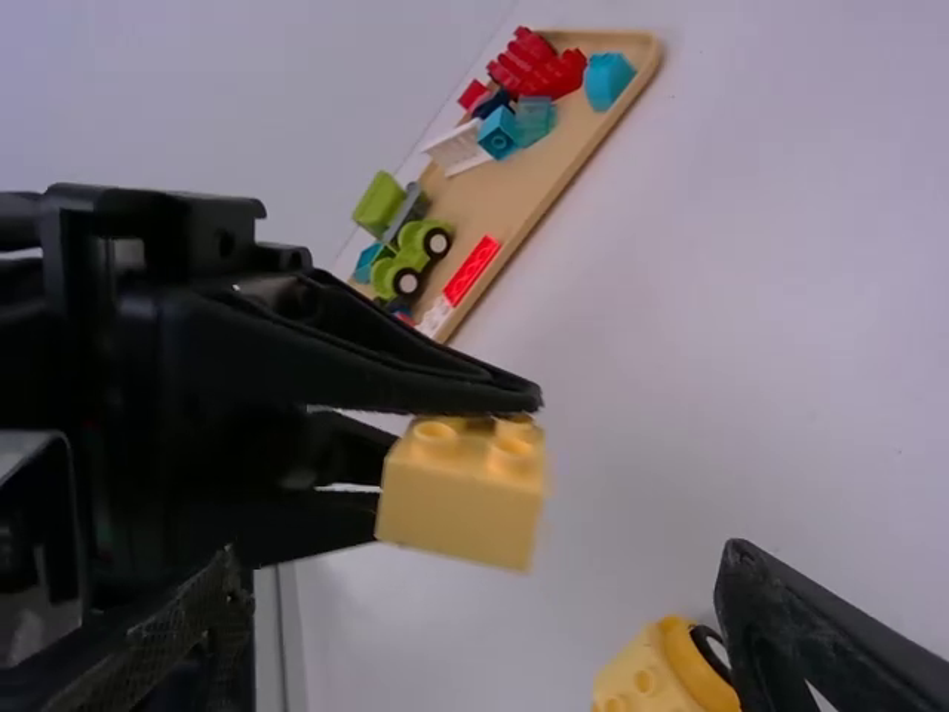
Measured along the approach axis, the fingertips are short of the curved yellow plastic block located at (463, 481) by 2.4 centimetres.
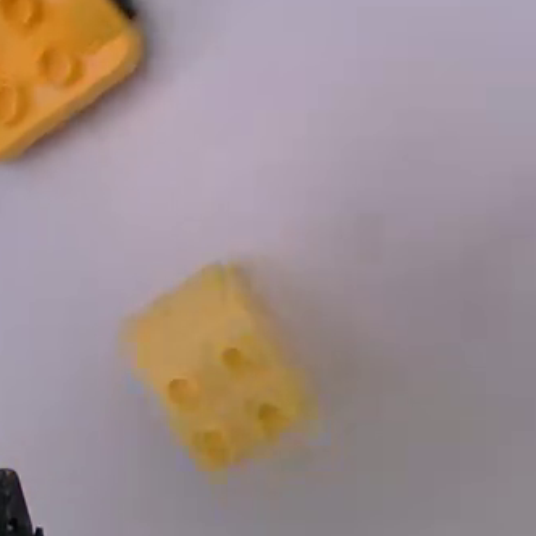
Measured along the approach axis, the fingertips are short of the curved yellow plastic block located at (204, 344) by 6.5 centimetres.
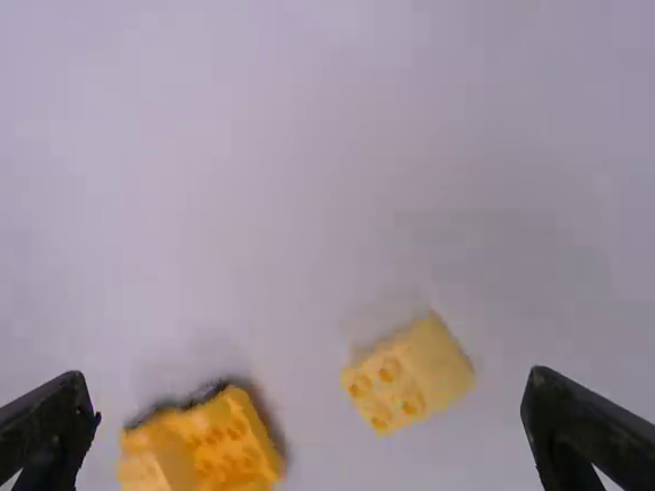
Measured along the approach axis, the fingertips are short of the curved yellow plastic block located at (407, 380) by 6.7 centimetres.
